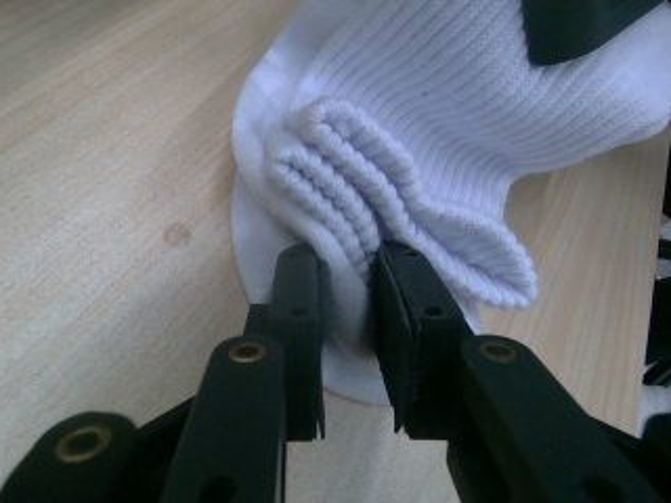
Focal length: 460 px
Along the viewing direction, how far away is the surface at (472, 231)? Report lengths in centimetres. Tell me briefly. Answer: The camera is 9.4 centimeters from the surface at (472, 231).
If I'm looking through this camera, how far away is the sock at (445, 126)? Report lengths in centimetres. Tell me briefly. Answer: It's 9.2 centimeters away.
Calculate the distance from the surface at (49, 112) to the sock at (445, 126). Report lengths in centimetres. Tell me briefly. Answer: Best guess: 8.8 centimeters.
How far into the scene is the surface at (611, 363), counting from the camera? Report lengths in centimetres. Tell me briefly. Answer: Looks like 16.3 centimeters.
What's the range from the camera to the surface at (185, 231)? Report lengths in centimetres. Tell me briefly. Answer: The depth is 10.5 centimeters.
